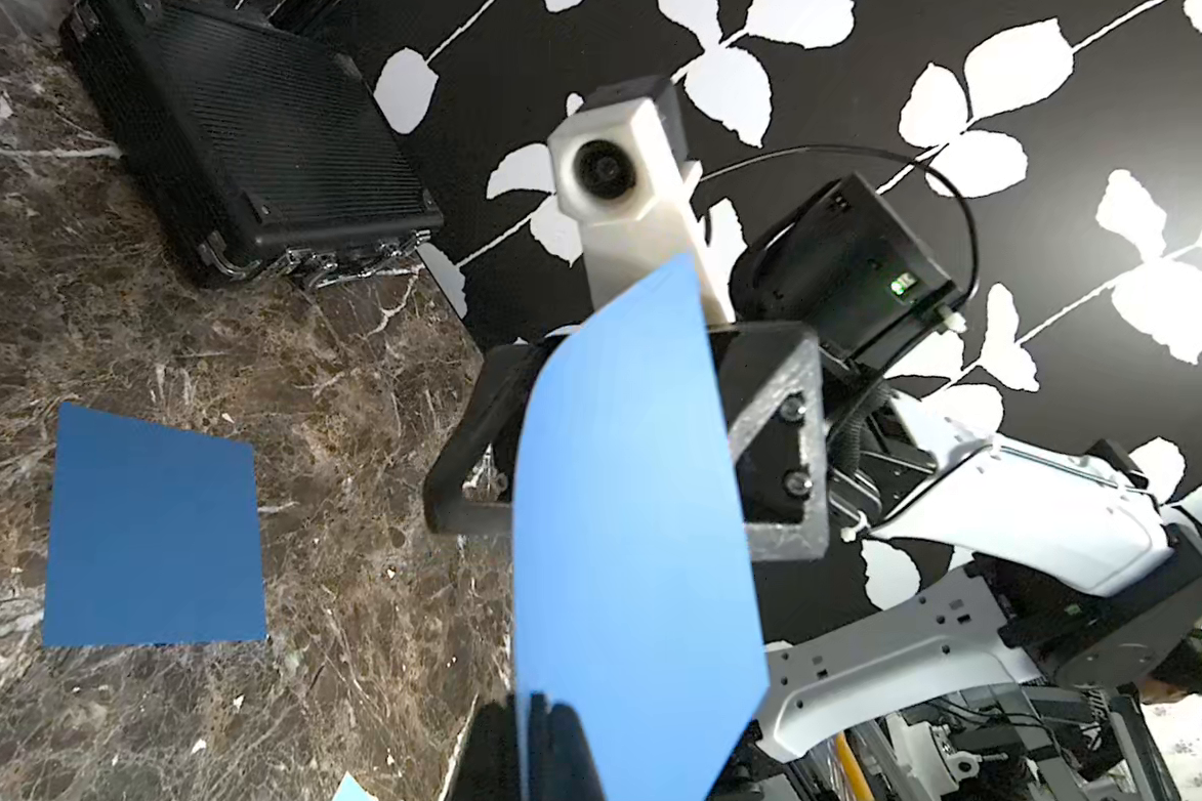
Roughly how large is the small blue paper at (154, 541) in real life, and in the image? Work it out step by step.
Real size ≈ 11.6 cm
Opposite edges: (154, 424), (154, 643)
Size in the image = 643 - 424 = 219 px
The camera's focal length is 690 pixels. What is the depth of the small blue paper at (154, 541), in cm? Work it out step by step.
Distance = focal length * real size / size in the image = 690 * 11.6 / 219 = 36.5 cm
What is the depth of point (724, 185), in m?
0.758
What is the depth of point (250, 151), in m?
0.506
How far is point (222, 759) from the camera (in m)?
0.347
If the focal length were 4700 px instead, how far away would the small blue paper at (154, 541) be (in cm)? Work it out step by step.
Distance = focal length * real size / size in the image = 4700 * 11.6 / 219 = 248.9 cm
